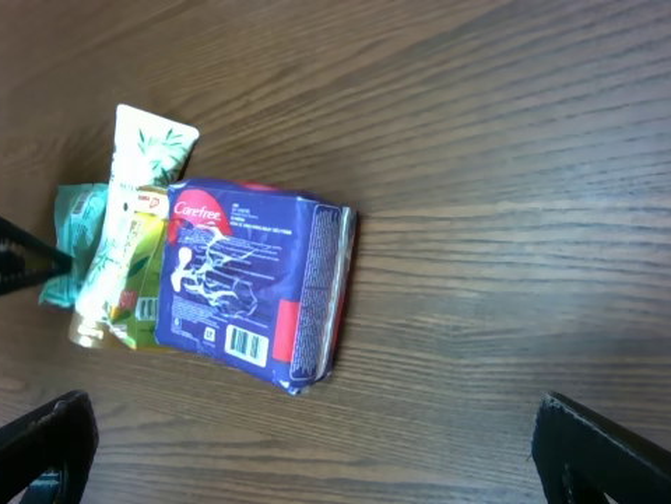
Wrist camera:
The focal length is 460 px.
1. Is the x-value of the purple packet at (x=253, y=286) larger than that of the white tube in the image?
yes
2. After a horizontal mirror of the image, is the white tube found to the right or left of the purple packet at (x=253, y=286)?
right
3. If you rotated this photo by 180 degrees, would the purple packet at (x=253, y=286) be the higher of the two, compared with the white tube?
yes
